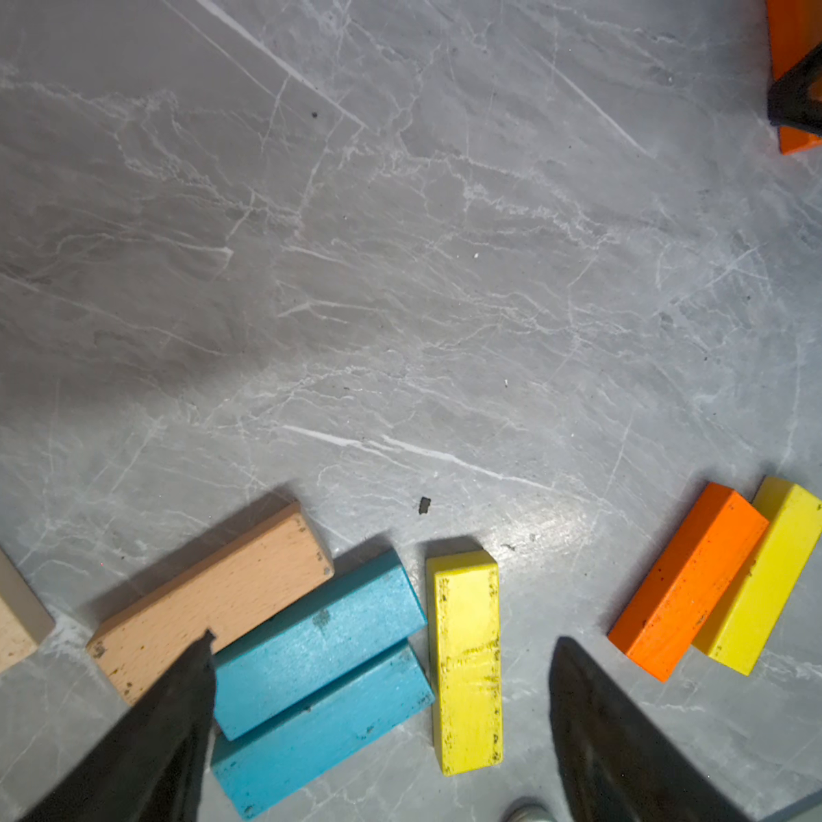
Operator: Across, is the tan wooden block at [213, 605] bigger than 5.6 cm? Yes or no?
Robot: no
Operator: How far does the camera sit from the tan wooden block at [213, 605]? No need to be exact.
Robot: 17 cm or so.
